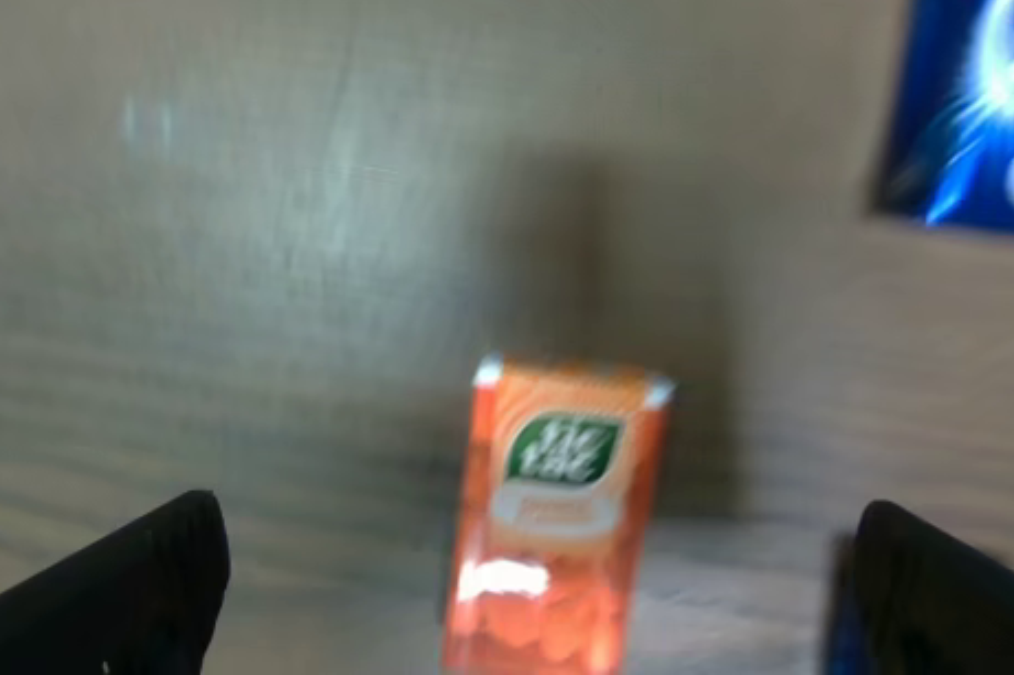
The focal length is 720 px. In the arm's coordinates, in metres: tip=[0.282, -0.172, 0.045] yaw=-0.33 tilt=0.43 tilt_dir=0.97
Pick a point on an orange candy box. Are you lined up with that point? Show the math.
Orange candy box: at (559, 511)
Spot straight below the gripper: (512, 456)
Error right in the image ≈ 0.009 m
Error up in the image ≈ -0.011 m
Image right, in the arm's axes = (cos(yaw), sin(yaw)) = (cos(-0.33), sin(-0.33)) = (0.946, -0.324)
Image up, in the arm's axes = (-sin(yaw), cos(yaw)) = (0.324, 0.946)
Move = error right × image right + error up × image up = 0.009 × (0.946, -0.324) + (-0.011) × (0.324, 0.946) = (0.005, -0.013) m
New position = tip + move = (0.282, -0.172) + (0.005, -0.013) = (0.287, -0.185) m
Length of the move = √(0.005² + (-0.013)²) = 0.014 m
Lined up (within 0.02 m)? 0.014 < 0.02, so yes
